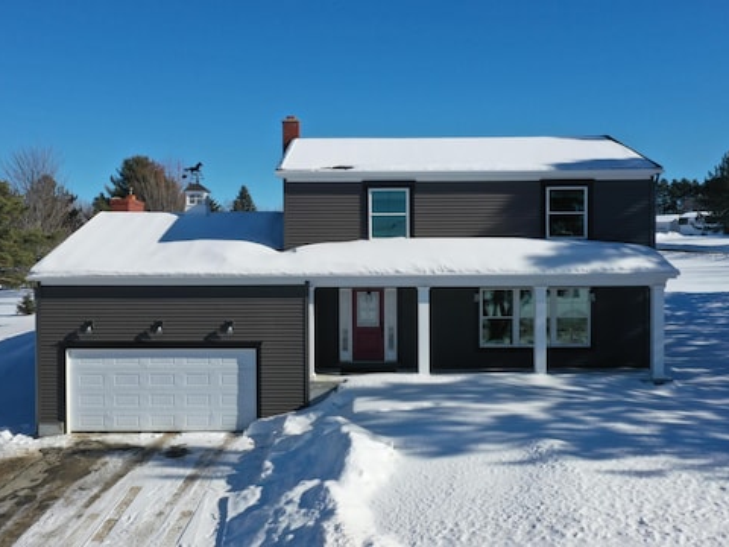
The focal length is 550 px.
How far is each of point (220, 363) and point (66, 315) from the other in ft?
12.0

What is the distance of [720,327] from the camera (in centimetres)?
1903

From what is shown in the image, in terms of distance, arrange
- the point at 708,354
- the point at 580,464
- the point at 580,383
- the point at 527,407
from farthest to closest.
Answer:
1. the point at 708,354
2. the point at 580,383
3. the point at 527,407
4. the point at 580,464

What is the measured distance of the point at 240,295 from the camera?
12.5 meters

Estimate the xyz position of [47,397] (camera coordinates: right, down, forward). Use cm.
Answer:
(-708, 277, 1230)

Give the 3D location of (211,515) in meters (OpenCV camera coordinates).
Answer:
(-2.31, 3.66, 8.34)

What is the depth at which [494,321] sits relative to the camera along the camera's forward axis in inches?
578

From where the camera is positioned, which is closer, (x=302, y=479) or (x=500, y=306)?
(x=302, y=479)

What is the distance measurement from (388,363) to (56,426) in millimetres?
7901

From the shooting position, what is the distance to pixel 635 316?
14.6m

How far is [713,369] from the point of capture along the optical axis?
14.0 metres

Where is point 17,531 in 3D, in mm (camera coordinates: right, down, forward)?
(-5161, 3828, 8172)

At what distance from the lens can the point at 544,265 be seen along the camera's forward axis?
1320 cm

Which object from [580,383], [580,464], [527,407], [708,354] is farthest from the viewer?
[708,354]

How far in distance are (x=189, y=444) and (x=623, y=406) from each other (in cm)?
890

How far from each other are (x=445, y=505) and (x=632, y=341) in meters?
9.53

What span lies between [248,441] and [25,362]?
9.03m

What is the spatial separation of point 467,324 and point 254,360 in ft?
18.5

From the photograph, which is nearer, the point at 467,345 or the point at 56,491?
the point at 56,491

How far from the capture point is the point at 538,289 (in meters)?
13.4

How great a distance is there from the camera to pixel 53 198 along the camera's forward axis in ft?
110

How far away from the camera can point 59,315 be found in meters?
12.4

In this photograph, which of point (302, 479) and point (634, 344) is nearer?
point (302, 479)
